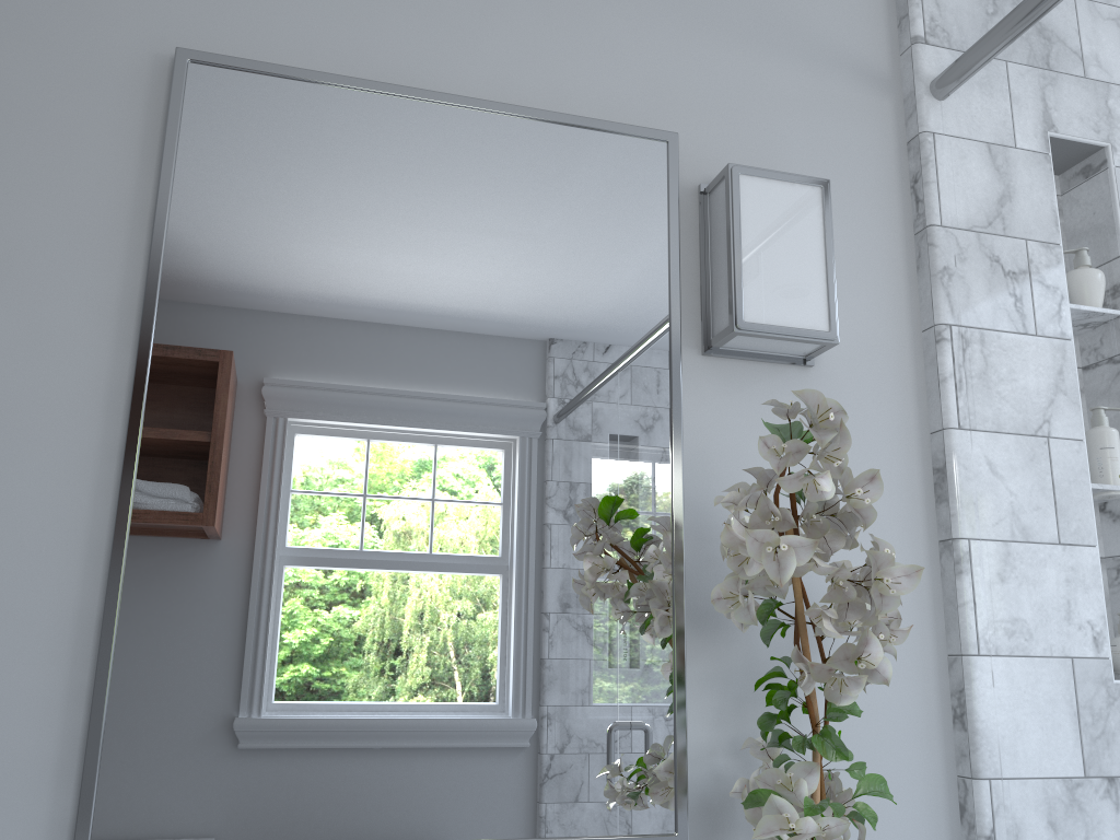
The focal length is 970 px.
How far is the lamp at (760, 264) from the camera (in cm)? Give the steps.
Opposite edges: (768, 170), (768, 360)
Physical size ≈ 27.4 cm
Size in pixels = 360 - 170 = 190 px
Depth = focal length · physical size / size in pixels = 970 · 27.4 / 190 = 139.9 cm
